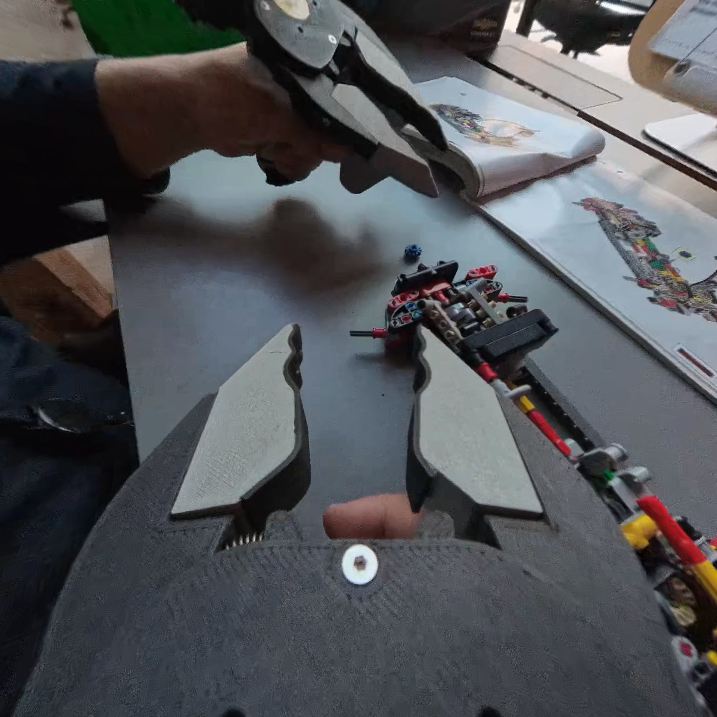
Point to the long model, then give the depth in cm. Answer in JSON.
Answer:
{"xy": [465, 310], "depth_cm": 18.0}

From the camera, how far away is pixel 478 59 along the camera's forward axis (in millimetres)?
521

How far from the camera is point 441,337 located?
175mm

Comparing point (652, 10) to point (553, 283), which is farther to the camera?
point (652, 10)

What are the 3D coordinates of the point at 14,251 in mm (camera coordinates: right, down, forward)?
(-307, -96, 268)

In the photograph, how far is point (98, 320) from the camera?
2.904 ft

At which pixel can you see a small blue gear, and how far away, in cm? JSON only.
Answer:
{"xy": [412, 249], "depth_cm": 24.9}

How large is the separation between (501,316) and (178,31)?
0.564 m

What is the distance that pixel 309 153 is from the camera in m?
0.227

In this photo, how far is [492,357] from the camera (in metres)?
0.146

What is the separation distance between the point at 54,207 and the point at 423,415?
14.11 inches

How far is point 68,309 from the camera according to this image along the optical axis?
859 mm

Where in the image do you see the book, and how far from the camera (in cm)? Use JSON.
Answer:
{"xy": [524, 151], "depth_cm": 30.0}

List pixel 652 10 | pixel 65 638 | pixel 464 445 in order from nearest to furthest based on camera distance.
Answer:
pixel 65 638 → pixel 464 445 → pixel 652 10

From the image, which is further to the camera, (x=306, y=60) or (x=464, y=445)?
(x=306, y=60)

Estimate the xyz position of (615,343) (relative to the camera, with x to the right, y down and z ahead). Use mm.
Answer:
(181, -11, 212)

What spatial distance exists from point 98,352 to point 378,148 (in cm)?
36.5

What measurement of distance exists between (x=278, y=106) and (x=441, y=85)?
35.3 cm

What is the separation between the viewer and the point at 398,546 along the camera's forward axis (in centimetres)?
5.2

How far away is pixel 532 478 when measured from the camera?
6.9 centimetres
